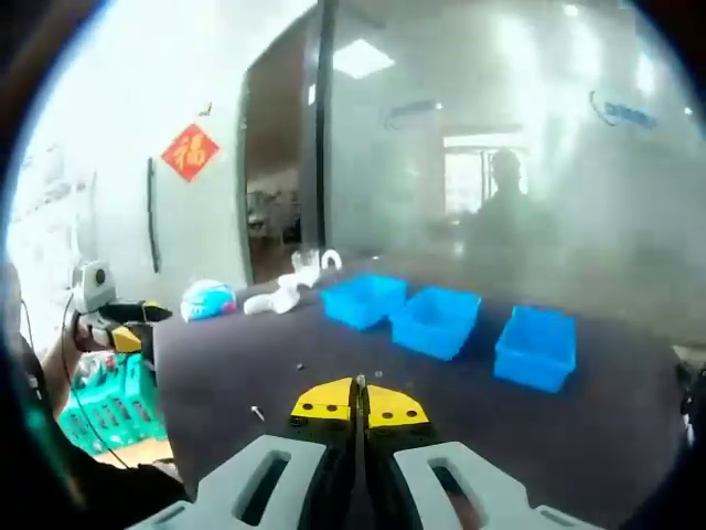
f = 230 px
point (227, 137) observed depth (cm):
126.9
farthest of point (457, 388) and point (199, 195):
point (199, 195)
measured distance point (370, 286) to point (457, 388) (cm):
34.6
farther object (point (190, 127) | point (344, 348)):
point (190, 127)
camera-to-point (370, 286) distance (cm):
56.9
point (209, 252) camera depth (cm):
139.4
